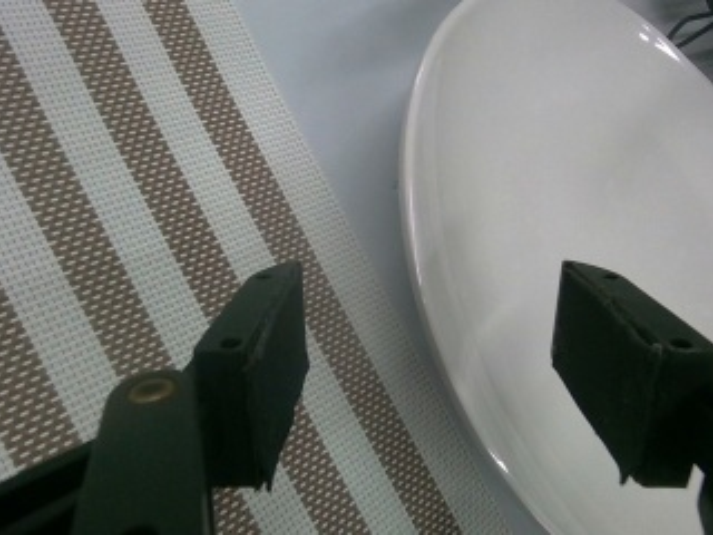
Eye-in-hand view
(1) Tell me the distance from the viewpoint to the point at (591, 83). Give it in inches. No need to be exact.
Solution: About 7 in
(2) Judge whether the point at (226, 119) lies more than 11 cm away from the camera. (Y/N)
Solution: Y
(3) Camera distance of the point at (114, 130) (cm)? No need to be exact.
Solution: About 13 cm
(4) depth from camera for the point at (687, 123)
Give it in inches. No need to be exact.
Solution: About 8 in
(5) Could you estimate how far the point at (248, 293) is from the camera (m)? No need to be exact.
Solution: About 0.09 m
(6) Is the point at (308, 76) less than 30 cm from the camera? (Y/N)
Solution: Y
